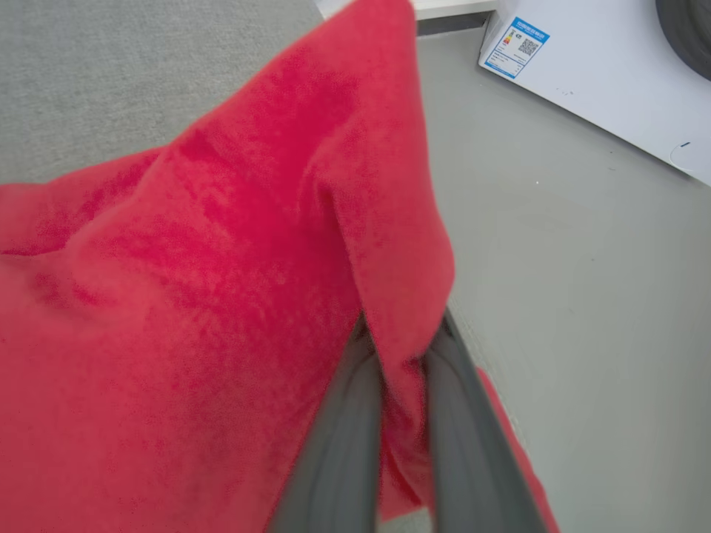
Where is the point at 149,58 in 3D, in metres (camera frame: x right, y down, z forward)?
(-0.100, -0.101, 0.184)

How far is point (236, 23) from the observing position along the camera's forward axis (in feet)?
0.67

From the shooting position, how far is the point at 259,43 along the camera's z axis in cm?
20.3

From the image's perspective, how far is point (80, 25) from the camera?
0.18 meters

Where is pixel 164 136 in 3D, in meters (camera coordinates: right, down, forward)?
(-0.087, -0.060, 0.174)

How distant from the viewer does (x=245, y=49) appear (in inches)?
7.85

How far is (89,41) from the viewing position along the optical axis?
18.0 cm

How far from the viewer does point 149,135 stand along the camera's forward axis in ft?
0.56

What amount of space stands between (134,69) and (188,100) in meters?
0.03

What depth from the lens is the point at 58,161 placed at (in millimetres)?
161

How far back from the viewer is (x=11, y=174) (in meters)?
0.15

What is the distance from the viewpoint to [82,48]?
0.584ft

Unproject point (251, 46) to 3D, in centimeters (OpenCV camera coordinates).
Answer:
(-5.6, -12.0, 20.1)
